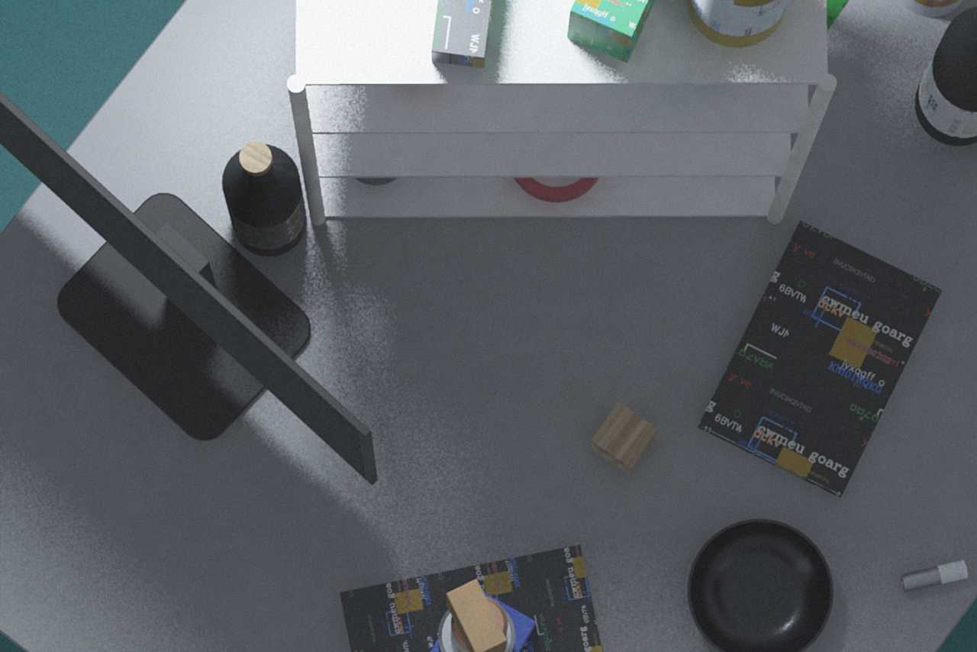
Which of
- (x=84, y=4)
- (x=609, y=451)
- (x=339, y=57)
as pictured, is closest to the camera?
(x=339, y=57)

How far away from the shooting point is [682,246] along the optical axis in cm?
413.6

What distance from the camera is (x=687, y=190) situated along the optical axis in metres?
4.14

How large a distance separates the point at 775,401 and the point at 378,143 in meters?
0.49

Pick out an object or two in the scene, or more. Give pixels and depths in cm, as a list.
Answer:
- book [820,359]: 409.7 cm
- monitor [178,312]: 410.9 cm

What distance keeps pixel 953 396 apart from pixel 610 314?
355mm

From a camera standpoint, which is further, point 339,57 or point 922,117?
point 922,117

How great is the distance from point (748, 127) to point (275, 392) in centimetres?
55.6

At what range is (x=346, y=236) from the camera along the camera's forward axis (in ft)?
13.56

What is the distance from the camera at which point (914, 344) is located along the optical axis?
4.10 metres

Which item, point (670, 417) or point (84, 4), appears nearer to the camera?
point (670, 417)

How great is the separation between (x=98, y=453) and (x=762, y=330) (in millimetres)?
677

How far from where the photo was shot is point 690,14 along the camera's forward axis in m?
3.56

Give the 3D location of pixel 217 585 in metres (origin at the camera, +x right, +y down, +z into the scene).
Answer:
(-0.270, 0.258, 4.073)

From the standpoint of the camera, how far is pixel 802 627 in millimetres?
4057

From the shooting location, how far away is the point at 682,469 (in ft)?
13.44

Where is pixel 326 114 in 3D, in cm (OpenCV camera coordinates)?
(-14.9, -19.4, 374.9)

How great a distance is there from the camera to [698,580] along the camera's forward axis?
405.7 centimetres
